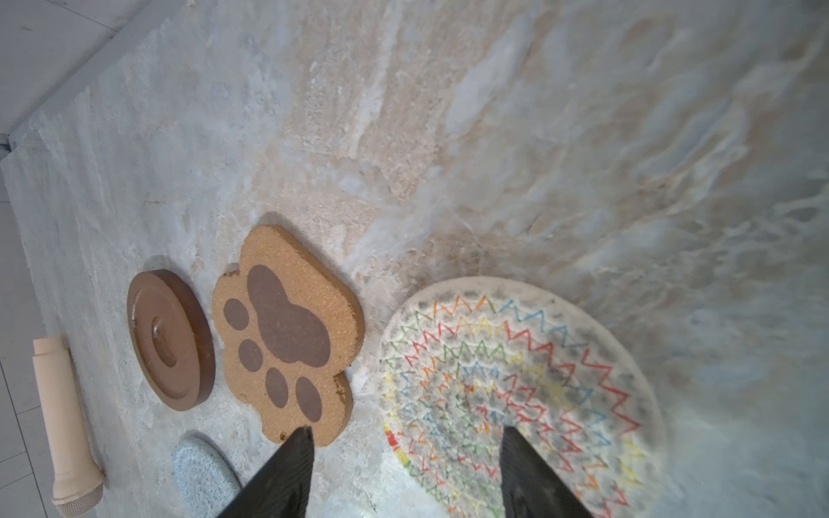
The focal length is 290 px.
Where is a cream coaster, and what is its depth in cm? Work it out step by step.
Pixel: (516, 381)
Edge pixels: (381, 397), (654, 397)
Size in the image = 654 - 381 = 273 px
Physical size ~ 10.0 cm
Depth = focal length * physical size / size in the image = 290 * 10.0 / 273 = 10.6 cm
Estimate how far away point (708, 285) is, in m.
0.082
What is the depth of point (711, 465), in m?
0.089
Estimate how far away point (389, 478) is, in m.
0.153
